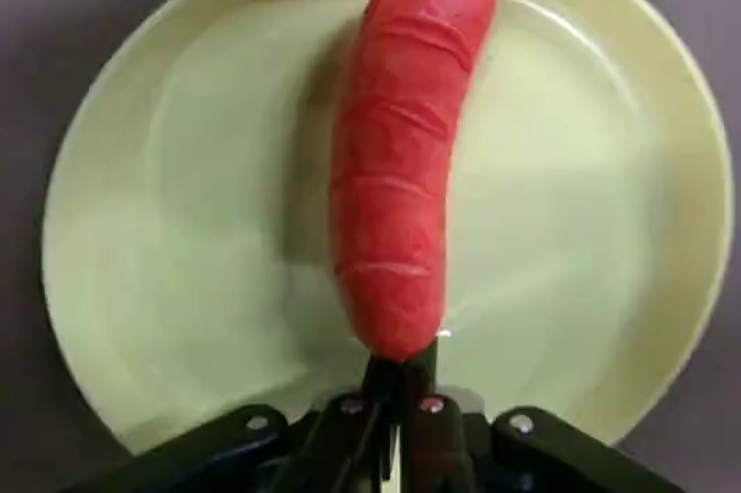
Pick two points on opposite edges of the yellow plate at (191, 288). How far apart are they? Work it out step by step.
Actual size ≈ 18.3 cm
Edge pixels: (50, 186), (728, 173)
Apparent size = √((728 - 50)² + (186 - 173)²) = 678 px
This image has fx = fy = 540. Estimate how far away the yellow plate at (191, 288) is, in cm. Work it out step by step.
Distance from the camera = focal length · actual size / apparent size = 540 · 18.3 / 678 = 14.6 cm
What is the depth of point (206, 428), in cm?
10.3
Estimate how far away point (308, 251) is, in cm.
15.5
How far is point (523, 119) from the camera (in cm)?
15.5
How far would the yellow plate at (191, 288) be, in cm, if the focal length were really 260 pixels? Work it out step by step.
Distance from the camera = focal length · actual size / apparent size = 260 · 18.3 / 678 = 7.0 cm
